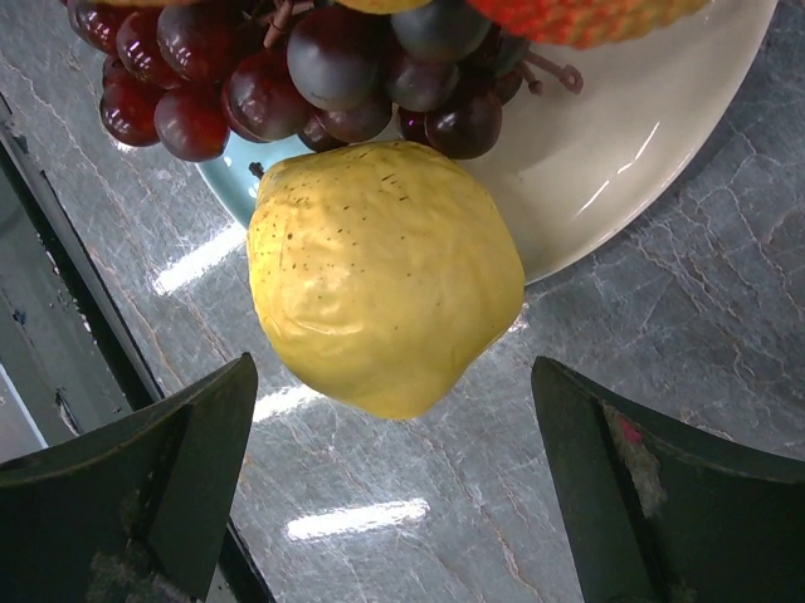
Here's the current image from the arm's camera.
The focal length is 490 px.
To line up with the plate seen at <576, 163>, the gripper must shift right.
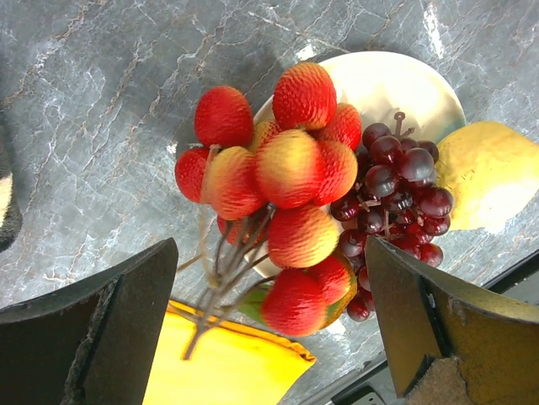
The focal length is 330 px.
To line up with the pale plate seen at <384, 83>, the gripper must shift right.
